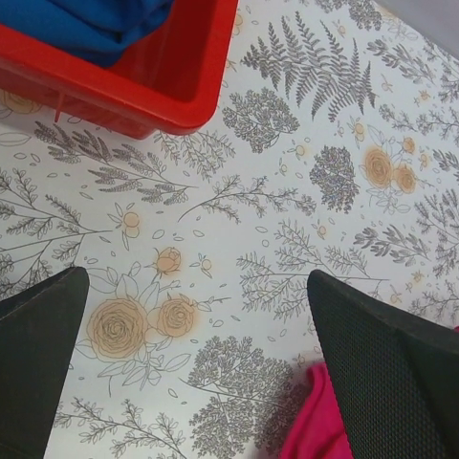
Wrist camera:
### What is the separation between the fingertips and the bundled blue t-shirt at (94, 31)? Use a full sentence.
The gap between the jaw tips and the bundled blue t-shirt at (94, 31) is about 14.7 centimeters.

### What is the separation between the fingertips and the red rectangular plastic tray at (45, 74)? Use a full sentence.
The gap between the jaw tips and the red rectangular plastic tray at (45, 74) is about 11.1 centimeters.

